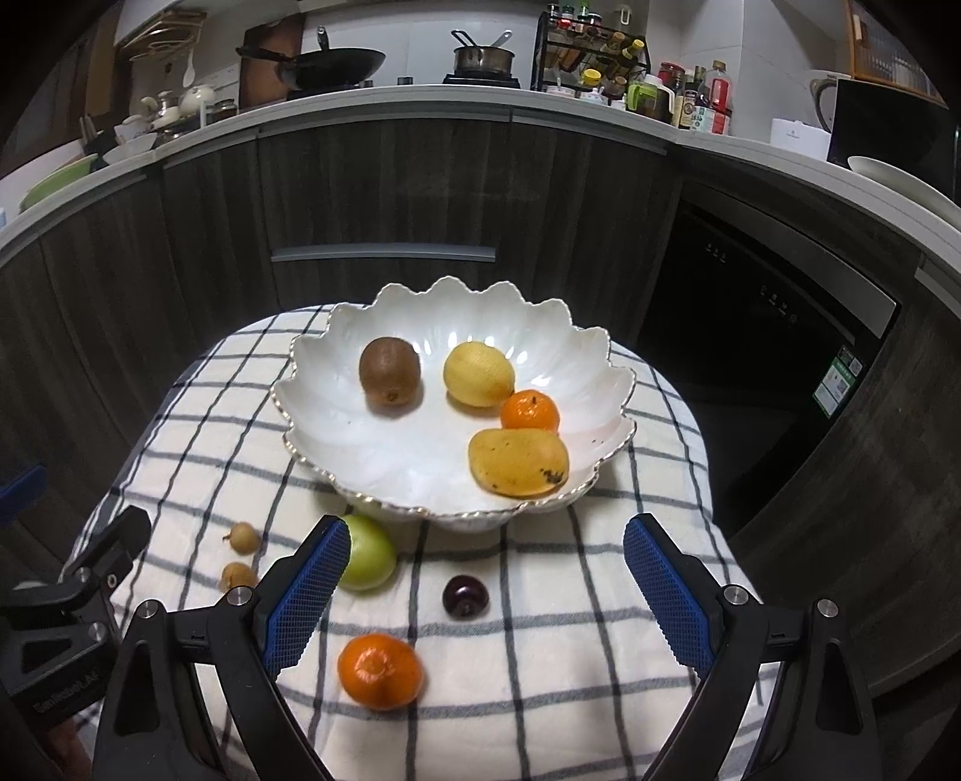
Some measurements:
### Would placing the kiwi require more free space than placing the dark plum?
yes

### Does the dark plum need a bigger clear spot on the shelf than the kiwi before the robot sets it down?
no

### To tow the green apple farther from the tangerine near <529, 412>, which way should the robot drag it, left or right?
left

